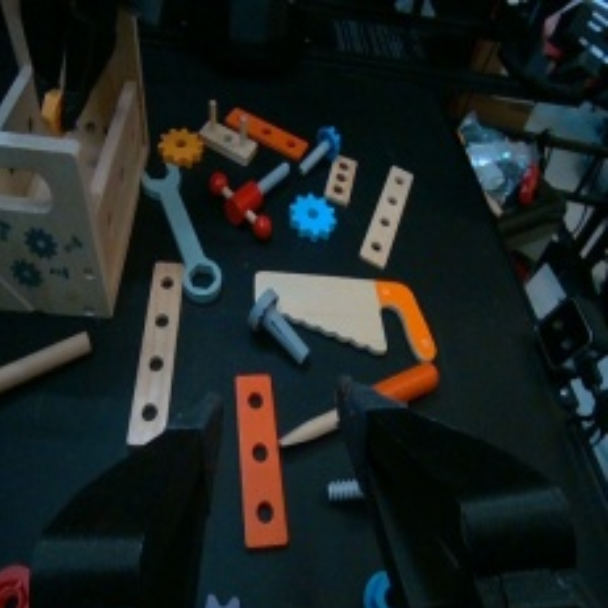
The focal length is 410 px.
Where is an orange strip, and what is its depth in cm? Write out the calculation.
Location: (264, 519)
Endpoints: (242, 462), (278, 459)
Size in the image = √((278 − 242)² + (462 − 459)²) = 36 px
Physical size ≈ 2.8 cm
Distance = focal length × physical size ÷ size in the image = 410 × 2.8 ÷ 36 = 31.9 cm
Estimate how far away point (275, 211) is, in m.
0.460
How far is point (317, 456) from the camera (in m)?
0.330
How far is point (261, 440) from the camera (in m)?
0.326
